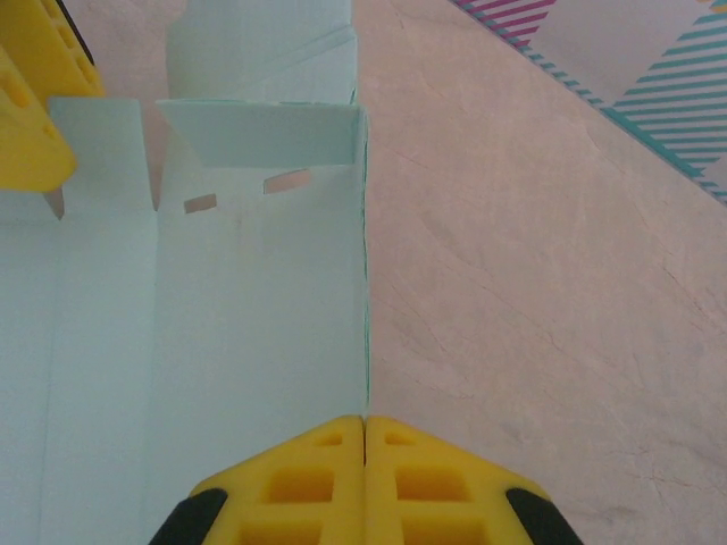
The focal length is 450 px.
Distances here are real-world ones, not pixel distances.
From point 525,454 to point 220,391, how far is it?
159 mm

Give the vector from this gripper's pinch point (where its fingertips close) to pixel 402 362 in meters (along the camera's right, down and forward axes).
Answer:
(0.022, 0.012, 0.142)

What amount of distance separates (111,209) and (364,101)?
0.595 feet

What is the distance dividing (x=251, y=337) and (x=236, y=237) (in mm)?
41

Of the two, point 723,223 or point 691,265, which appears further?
point 723,223

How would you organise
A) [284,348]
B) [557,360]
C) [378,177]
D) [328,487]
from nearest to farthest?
[328,487]
[284,348]
[557,360]
[378,177]

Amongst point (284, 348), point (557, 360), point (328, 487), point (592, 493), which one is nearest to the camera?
point (328, 487)

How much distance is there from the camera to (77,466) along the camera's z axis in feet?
0.54

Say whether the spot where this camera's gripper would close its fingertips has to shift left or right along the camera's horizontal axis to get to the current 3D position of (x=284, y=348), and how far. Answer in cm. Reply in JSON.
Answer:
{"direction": "left", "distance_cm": 2.9}

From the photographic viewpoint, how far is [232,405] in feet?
0.54

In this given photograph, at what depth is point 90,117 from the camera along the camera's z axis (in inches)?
6.87

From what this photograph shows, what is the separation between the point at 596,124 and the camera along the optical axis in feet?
1.11

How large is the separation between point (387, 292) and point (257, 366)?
10.1cm

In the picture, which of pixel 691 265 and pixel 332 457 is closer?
pixel 332 457

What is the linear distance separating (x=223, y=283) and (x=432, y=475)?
129mm

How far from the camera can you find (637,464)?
0.24 m

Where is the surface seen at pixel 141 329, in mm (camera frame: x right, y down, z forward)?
(-86, 22, 177)

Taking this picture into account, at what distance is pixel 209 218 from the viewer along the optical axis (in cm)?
18.6

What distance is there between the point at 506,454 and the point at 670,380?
0.395ft

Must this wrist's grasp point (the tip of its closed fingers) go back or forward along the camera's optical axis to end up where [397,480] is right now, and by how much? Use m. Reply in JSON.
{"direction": "back", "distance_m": 0.023}

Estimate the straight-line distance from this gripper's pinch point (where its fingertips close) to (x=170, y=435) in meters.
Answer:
0.11

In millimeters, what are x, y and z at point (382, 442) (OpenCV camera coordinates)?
(4, 30, 79)

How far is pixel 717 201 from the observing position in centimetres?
33.5

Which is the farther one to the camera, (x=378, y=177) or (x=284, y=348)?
(x=378, y=177)

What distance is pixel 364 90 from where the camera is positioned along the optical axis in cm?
30.5

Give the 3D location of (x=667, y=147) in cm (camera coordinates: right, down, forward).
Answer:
(25.2, -10.4, 36.0)

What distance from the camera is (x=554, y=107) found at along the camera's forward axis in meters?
0.34
